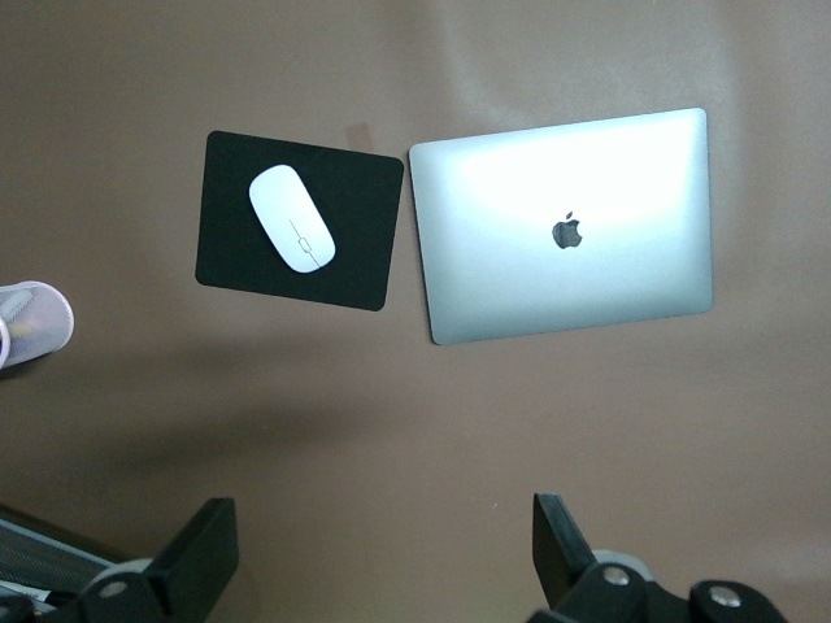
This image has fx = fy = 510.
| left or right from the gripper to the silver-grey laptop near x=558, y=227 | right |
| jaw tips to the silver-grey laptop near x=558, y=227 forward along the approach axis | 37.2 cm |
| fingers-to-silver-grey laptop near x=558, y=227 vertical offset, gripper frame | up: 12.3 cm |
